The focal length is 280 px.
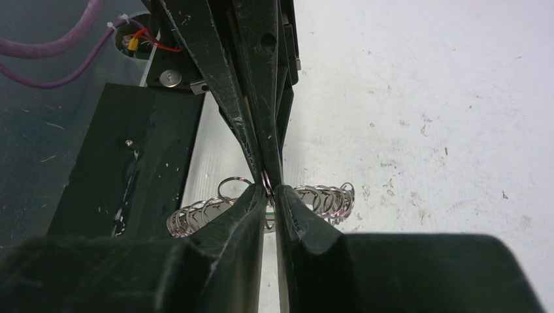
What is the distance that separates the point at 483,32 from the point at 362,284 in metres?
0.64

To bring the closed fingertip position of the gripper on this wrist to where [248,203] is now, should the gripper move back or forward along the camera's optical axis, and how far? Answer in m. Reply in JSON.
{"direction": "back", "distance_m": 0.036}

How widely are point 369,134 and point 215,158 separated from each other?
21.4 cm

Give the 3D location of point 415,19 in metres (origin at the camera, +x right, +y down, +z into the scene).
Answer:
(0.253, -0.246, 0.504)

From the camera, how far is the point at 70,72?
1.301ft

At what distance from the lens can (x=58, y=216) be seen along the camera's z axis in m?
0.32

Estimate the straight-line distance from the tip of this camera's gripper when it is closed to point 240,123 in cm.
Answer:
3.9

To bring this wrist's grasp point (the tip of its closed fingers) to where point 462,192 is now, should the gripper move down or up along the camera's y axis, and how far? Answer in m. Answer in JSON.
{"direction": "down", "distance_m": 0.030}

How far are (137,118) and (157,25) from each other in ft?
0.49

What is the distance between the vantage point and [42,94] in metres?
0.38

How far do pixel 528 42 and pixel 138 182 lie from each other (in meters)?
0.68

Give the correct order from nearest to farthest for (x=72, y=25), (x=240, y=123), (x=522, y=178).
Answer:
(x=240, y=123) < (x=522, y=178) < (x=72, y=25)

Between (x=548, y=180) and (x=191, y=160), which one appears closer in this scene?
(x=191, y=160)

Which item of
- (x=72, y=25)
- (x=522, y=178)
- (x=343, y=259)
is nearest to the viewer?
(x=343, y=259)

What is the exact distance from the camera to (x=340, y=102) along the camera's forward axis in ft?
1.36

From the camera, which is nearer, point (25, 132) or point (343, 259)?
point (343, 259)

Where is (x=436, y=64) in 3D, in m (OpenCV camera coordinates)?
(0.265, -0.151, 0.463)

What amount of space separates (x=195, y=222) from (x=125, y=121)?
0.23 meters

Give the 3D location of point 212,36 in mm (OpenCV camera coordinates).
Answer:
(-30, -58, 137)

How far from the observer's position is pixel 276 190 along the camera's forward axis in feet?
0.46

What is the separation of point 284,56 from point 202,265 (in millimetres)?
154

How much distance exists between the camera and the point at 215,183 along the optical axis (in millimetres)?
351

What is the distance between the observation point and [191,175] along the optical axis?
353mm

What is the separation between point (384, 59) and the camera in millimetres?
458

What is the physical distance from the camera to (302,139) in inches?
15.18

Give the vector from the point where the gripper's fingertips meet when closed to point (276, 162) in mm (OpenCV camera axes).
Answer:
(4, -14, 8)

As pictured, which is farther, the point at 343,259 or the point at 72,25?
the point at 72,25
